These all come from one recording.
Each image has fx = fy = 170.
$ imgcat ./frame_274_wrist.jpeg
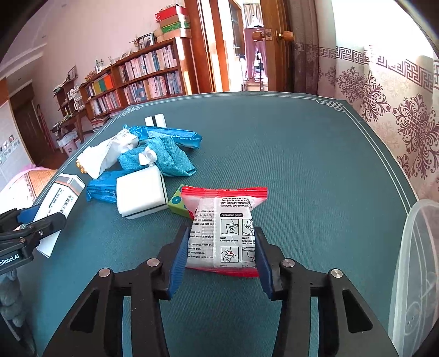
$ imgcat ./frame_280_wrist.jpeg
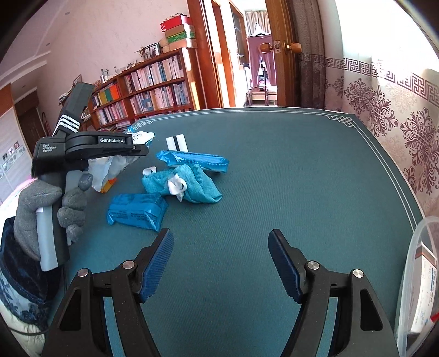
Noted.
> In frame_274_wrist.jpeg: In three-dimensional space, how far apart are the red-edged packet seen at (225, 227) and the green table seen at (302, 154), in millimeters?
164 mm
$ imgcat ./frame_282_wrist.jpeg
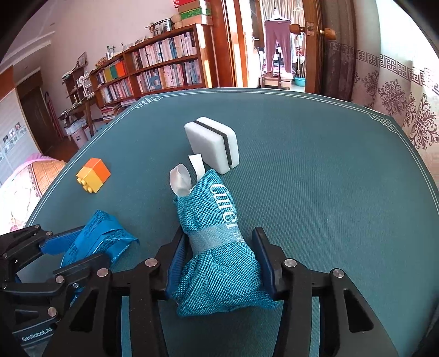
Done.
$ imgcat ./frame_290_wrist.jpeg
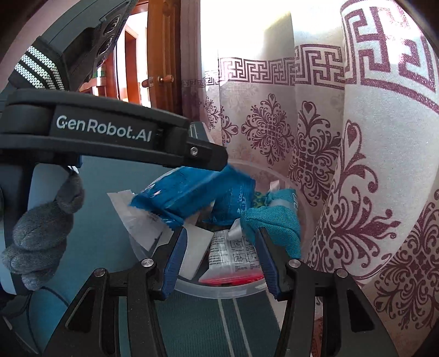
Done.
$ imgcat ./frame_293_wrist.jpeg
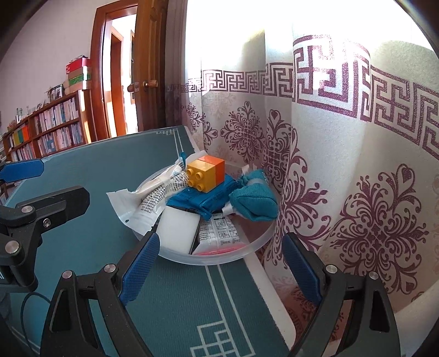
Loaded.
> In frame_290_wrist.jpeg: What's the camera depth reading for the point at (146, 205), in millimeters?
139 mm
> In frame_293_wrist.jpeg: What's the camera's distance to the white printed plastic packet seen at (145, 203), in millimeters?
185 mm
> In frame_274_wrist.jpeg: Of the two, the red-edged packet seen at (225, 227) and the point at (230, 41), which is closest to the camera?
the red-edged packet seen at (225, 227)
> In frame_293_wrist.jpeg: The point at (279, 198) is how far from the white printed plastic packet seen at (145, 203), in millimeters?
188 mm
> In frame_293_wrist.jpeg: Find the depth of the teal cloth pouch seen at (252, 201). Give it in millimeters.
202 mm
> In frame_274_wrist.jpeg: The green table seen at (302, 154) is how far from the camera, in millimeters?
210 mm
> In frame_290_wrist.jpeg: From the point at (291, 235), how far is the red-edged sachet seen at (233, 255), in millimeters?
57 mm
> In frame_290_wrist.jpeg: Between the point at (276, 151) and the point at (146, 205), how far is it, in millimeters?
271 mm
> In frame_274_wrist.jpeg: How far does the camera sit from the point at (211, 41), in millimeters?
1115 mm
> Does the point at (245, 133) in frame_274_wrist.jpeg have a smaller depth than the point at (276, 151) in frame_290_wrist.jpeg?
yep
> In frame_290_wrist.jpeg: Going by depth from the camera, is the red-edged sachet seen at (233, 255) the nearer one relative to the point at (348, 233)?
nope
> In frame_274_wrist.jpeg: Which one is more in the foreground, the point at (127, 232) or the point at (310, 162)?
the point at (127, 232)
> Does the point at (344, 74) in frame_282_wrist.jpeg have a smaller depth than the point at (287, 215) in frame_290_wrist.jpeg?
nope
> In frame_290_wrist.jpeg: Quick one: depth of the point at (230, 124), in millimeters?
307 mm
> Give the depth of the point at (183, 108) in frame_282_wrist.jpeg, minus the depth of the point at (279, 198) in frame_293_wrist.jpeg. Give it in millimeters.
83 mm
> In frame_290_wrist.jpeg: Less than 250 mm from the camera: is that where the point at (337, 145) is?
yep
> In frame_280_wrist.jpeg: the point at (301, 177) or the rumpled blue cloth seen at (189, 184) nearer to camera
the rumpled blue cloth seen at (189, 184)
